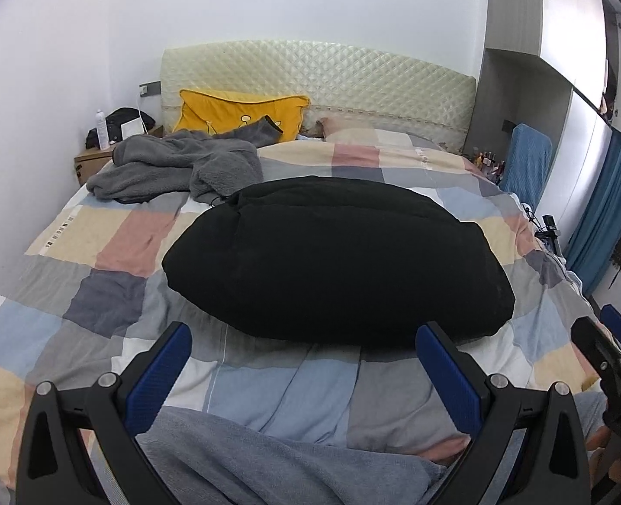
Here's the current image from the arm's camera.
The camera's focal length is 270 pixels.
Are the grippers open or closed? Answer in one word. Open
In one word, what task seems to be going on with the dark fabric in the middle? Folding
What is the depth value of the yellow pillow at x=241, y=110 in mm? 1081
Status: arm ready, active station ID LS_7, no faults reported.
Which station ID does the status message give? The status message gives the station ID as LS_7.
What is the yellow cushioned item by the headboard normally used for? It is normally used to rest your head on while lying in bed.
